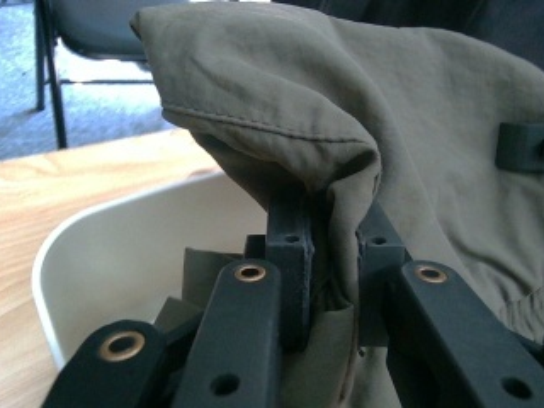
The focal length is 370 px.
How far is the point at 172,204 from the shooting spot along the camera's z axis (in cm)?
21.1

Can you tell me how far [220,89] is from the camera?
3.46 inches

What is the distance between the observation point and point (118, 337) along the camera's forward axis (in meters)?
0.06

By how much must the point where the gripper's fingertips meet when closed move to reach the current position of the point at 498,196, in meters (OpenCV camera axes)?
(0.104, -0.012, 0.073)

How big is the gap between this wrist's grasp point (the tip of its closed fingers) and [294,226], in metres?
0.03

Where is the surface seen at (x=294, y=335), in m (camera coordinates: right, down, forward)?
(0.005, 0.029, 0.081)

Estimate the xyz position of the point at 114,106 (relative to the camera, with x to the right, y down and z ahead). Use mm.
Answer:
(-536, -334, 1275)

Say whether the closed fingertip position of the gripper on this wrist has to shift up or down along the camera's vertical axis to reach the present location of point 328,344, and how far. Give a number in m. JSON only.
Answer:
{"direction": "down", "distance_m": 0.023}

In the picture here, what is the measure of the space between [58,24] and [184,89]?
837 mm

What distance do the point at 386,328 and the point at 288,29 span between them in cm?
7.8

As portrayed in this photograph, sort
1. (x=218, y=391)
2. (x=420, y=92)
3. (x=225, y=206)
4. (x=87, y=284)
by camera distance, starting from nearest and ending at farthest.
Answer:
1. (x=218, y=391)
2. (x=420, y=92)
3. (x=87, y=284)
4. (x=225, y=206)

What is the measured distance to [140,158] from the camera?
1.120 feet

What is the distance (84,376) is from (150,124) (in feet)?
4.32

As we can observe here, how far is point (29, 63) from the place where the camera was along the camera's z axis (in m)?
1.29

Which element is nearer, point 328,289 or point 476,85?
point 328,289

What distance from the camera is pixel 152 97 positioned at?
1365 mm

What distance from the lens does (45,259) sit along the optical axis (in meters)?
0.16

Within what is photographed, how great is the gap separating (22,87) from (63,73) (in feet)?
0.49

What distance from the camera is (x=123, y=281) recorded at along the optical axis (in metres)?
0.23

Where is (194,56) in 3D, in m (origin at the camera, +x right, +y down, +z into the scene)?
(-0.019, -0.035, 0.089)

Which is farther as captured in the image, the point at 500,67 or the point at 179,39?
the point at 500,67

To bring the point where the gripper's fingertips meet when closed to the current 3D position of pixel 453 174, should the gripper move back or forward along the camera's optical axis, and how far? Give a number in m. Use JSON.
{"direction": "forward", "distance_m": 0.062}

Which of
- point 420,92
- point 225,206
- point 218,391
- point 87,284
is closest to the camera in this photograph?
point 218,391

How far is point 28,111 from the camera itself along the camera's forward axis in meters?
1.15

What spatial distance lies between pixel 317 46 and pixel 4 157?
1.18 m

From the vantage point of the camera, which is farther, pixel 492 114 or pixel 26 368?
pixel 26 368

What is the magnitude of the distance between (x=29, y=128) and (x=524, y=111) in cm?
126.3
